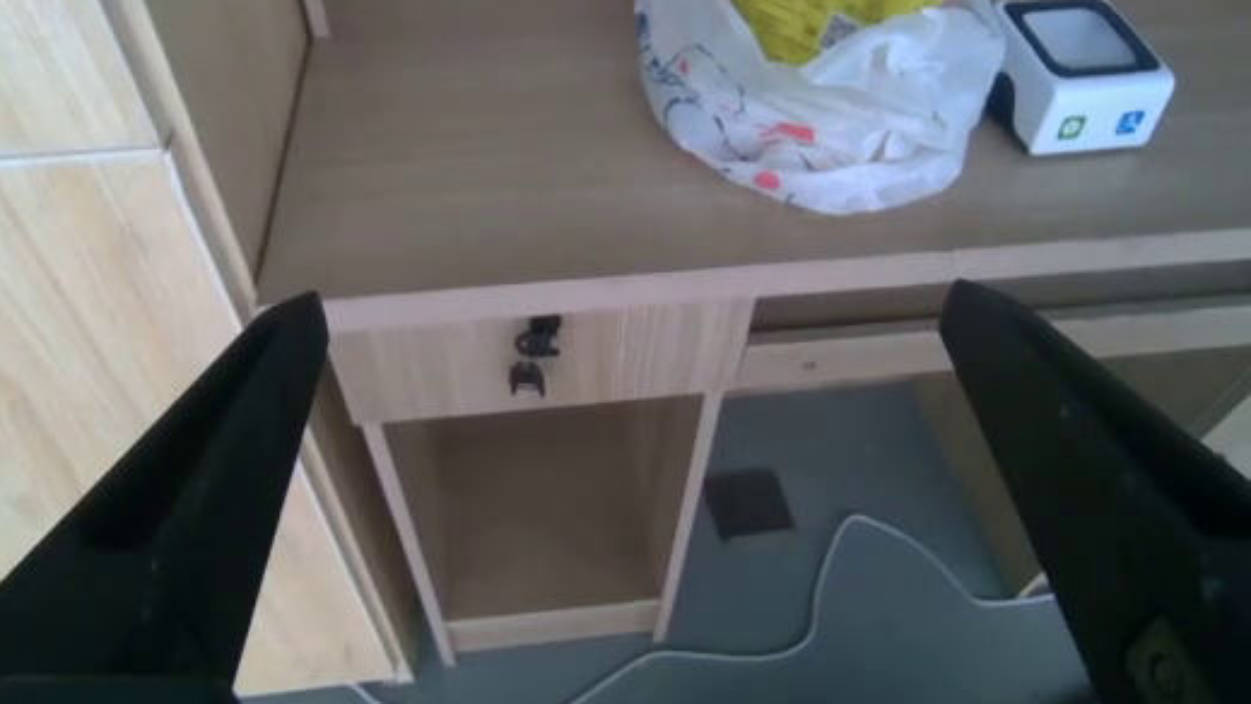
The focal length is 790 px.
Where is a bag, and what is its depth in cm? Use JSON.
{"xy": [823, 116], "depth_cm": 48.3}
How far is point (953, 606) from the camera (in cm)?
108.0
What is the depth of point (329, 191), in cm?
54.0
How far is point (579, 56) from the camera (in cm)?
64.8
